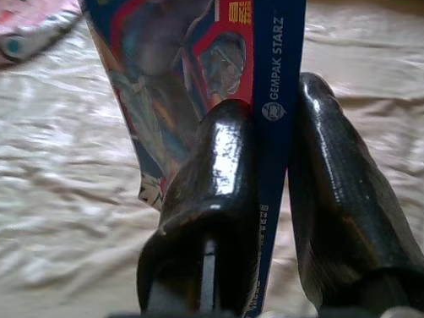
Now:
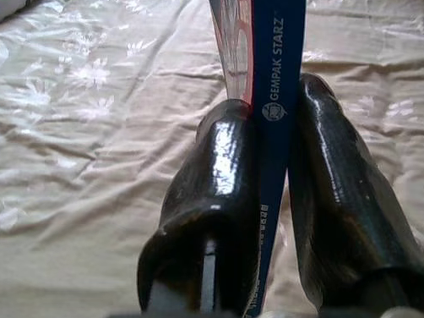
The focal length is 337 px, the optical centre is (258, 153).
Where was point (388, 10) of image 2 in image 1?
[408, 39]
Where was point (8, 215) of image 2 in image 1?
[35, 266]
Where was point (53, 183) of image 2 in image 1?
[78, 230]
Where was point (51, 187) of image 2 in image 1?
[77, 235]
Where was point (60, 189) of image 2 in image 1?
[85, 238]
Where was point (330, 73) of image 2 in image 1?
[352, 108]
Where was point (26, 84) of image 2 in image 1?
[50, 124]
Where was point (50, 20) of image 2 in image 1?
[72, 57]
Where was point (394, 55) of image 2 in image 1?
[417, 88]
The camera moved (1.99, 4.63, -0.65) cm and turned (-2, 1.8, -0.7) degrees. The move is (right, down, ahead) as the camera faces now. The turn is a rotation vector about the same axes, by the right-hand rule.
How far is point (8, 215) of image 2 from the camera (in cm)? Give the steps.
Match in image 1: (35, 266)
Lens distortion: small
Corrected for the turn = (35, 266) rotated by (2, -1.8, 0.7) degrees = (21, 253)
Disparity in y = 253 - 215 = 38 px
Pixels from centre = 253 - 153 = 100 px
Depth = (focal length * move down - pixels from centre * move ahead) / disparity = (337 * 4.63 - 100 * (-0.65)) / 38 = (1560.31 - (-65)) / 38 = 1625.31 / 38 = 42.8 cm
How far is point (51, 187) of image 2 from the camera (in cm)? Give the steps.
Match in image 1: (77, 235)
Lens distortion: small
Corrected for the turn = (77, 235) rotated by (2, -1.8, 0.7) degrees = (64, 222)
Disparity in y = 222 - 187 = 35 px
Pixels from centre = 222 - 153 = 69 px
Depth = (focal length * move down - pixels from centre * move ahead) / disparity = (337 * 4.63 - 69 * (-0.65)) / 35 = (1560.31 - (-44.85)) / 35 = 1605.16 / 35 = 45.9 cm
